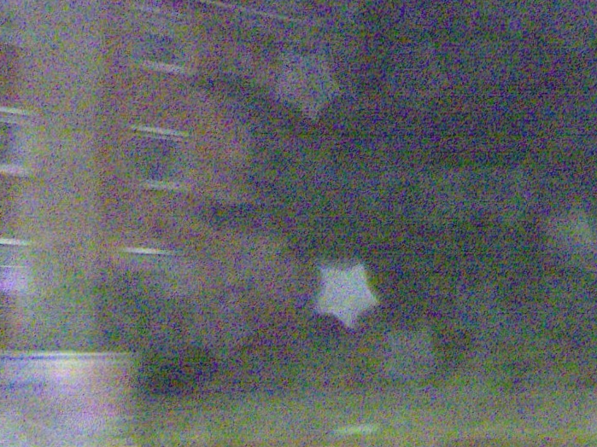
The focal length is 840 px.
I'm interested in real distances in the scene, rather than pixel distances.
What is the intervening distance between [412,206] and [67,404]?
785 centimetres

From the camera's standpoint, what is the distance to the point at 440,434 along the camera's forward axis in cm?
1073

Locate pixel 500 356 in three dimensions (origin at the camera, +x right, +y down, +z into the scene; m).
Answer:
(3.16, 2.00, 12.97)

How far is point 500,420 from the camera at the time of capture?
11340 millimetres

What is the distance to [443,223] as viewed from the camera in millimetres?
13418

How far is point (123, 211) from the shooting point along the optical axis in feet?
69.8

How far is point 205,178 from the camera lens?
22.0 meters

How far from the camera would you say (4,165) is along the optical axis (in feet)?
68.2

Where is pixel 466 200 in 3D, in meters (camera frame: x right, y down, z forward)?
(2.80, -0.41, 14.06)

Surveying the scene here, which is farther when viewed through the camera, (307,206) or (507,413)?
(307,206)

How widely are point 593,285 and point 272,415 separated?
4.78 meters

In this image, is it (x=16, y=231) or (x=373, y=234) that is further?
(x=16, y=231)

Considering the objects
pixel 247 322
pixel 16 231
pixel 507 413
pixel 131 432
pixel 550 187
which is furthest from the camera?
pixel 247 322

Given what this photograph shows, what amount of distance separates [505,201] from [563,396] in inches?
150

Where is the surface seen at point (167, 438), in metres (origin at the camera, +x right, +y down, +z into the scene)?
(-1.52, 2.47, 10.46)

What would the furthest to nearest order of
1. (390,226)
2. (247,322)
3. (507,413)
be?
(247,322)
(390,226)
(507,413)

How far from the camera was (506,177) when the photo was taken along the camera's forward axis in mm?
14062

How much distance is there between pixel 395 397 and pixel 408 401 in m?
1.96

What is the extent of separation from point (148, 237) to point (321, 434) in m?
11.7

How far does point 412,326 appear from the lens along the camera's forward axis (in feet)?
51.2

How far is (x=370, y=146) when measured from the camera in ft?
45.4

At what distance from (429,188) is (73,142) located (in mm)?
9983

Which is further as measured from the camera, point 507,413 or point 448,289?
point 448,289
